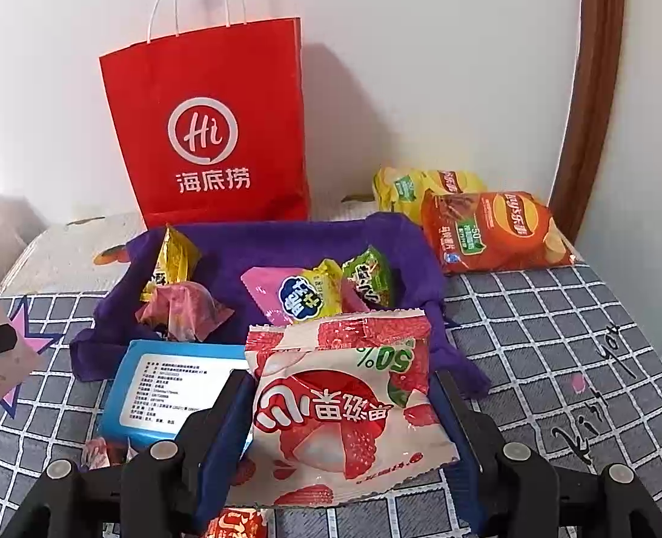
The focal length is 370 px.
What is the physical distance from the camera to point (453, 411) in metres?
0.088

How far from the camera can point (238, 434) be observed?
0.291 feet

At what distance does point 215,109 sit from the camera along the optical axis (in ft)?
1.213

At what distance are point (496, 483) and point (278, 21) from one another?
0.403 m

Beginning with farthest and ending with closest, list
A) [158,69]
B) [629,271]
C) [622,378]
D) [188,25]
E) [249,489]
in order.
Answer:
[629,271] > [188,25] > [158,69] > [622,378] > [249,489]

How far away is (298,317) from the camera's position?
0.302m

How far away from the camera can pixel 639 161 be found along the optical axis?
0.412 metres

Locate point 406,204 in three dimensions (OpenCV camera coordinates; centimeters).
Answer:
(9.7, -8.3, 46.8)

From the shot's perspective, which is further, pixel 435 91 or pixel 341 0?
pixel 435 91

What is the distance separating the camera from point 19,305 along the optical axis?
0.375 m

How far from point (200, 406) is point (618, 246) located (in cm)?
64.1

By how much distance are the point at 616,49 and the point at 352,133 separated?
0.469 meters

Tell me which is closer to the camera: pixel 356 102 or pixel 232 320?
pixel 232 320

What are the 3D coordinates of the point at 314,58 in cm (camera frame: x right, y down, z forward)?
(-2.4, -29.1, 45.8)

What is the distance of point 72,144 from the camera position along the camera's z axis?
0.479 metres

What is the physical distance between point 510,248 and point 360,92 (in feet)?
0.980

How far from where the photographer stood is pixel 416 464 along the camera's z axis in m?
0.082

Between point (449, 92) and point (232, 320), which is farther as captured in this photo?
point (449, 92)

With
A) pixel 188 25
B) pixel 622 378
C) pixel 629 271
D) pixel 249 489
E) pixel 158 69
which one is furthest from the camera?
pixel 629 271

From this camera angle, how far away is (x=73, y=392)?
0.288 metres

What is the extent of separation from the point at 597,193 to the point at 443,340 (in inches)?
19.14

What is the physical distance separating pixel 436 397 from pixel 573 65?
648 mm

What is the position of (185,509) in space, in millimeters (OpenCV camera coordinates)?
(-29, 47, 59)
